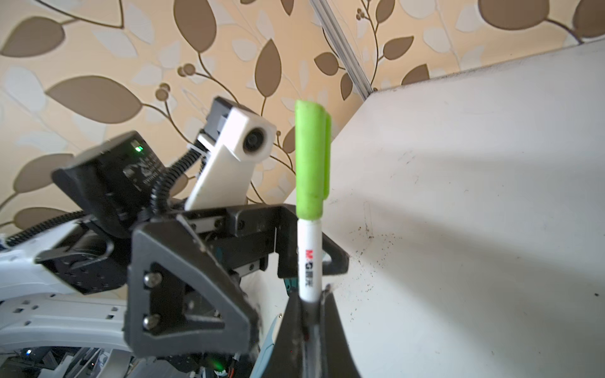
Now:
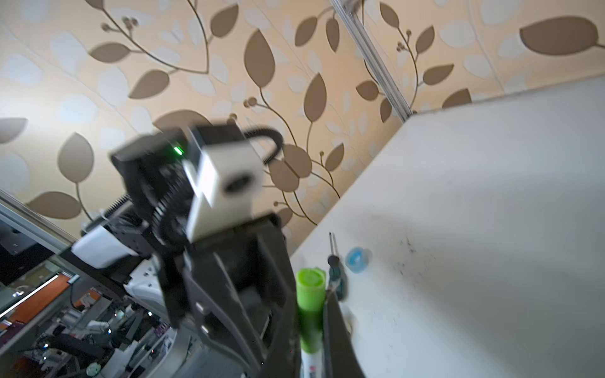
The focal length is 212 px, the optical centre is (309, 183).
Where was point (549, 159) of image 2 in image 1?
[502, 137]
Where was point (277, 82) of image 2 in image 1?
[220, 47]
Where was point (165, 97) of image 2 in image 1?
[60, 57]
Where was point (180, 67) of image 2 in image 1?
[81, 17]
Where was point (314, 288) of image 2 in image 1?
moved
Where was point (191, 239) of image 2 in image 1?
moved
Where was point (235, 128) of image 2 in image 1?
moved
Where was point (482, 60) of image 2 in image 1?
[441, 32]
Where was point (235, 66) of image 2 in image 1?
[163, 22]
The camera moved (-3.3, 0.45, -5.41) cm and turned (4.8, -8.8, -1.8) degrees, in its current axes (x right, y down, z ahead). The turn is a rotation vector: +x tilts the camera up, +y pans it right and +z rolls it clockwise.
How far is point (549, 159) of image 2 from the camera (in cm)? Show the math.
In image 1: (502, 137)
Lens distortion: small
Corrected for the turn = (502, 137) rotated by (-4.8, 8.8, 1.8) degrees = (569, 156)
Disparity in x = 569 − 549 = 20 px
Pixels from centre = 569 − 309 = 260 px
Depth = (focal length × move right − pixels from centre × move ahead) ÷ disparity = (212 × (-3.3) − 260 × (-5.41)) ÷ 20 = (-699.6 − (-1406.6)) ÷ 20 = 707 ÷ 20 = 35.4 cm
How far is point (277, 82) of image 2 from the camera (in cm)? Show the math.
In image 1: (220, 47)
Lens distortion: small, but non-square pixels can throw off triangulation
Depth by eye ≈ 67.6 cm
